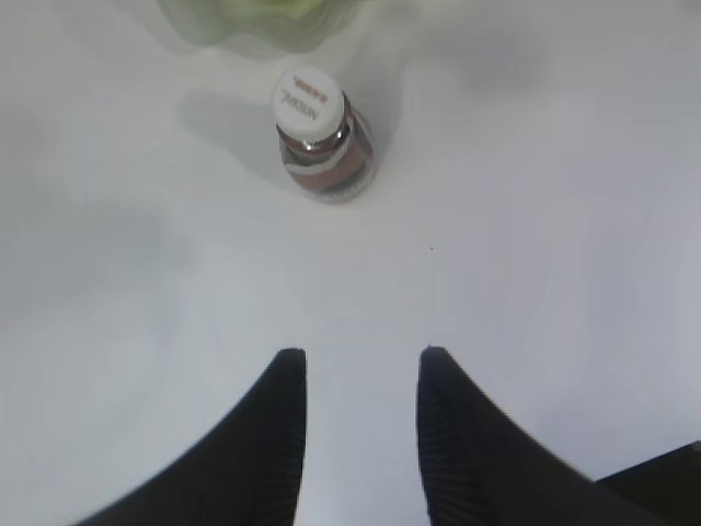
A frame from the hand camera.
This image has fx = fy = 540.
Input: which one is more distant the surface at column 448, row 436 or the surface at column 481, row 79
Output: The surface at column 481, row 79, it's more distant.
Input: is the surface at column 83, row 166 closer than 100 cm to the camera
Output: yes
Input: Can you tell how far the surface at column 135, row 278 is from the camera?
Output: Roughly 40.5 cm.
